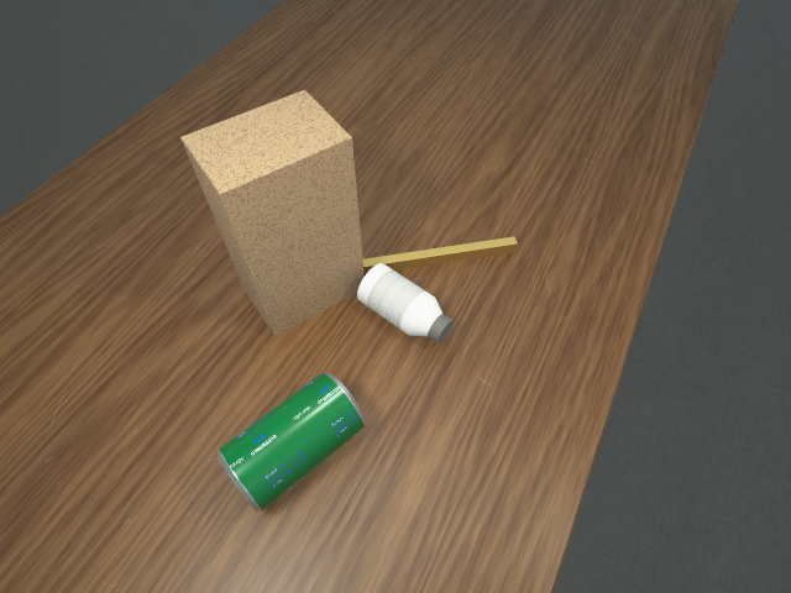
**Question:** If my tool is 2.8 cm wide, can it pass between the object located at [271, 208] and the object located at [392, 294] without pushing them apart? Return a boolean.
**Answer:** False

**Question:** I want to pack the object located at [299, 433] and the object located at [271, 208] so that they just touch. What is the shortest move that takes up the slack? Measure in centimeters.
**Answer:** Around 8.7 cm

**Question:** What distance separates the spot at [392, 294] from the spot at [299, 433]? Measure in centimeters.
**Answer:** Around 17.7 cm

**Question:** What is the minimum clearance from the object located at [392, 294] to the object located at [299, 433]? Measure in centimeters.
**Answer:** Around 9.4 cm

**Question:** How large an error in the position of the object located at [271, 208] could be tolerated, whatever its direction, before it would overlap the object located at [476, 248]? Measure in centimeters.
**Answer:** Around 0.6 cm

